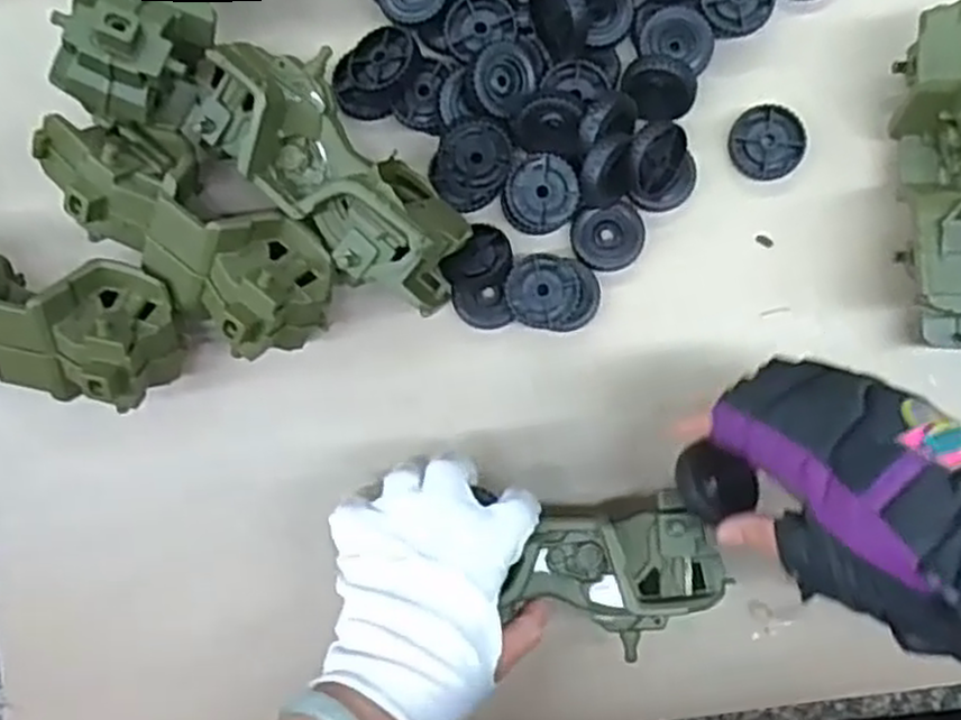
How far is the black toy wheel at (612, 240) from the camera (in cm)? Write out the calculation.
Edge pixels: (570, 235), (645, 235)
Real size ~ 4.6 cm
Size in the image = 645 - 570 = 75 px
Focal length ~ 860 px
Depth = focal length * real size / size in the image = 860 * 4.6 / 75 = 52.7 cm
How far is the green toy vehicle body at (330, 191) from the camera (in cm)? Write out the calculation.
Edge pixels: (207, 56), (450, 286)
Real size ~ 19.1 cm
Size in the image = sqrt((450 - 207)**2 + (286 - 56)**2) = 335 px
Depth = focal length * real size / size in the image = 860 * 19.1 / 335 = 49.0 cm
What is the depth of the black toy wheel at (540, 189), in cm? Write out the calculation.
Edge pixels: (540, 153), (540, 235)
Real size ~ 5.0 cm
Size in the image = 235 - 153 = 82 px
Depth = focal length * real size / size in the image = 860 * 5.0 / 82 = 52.4 cm
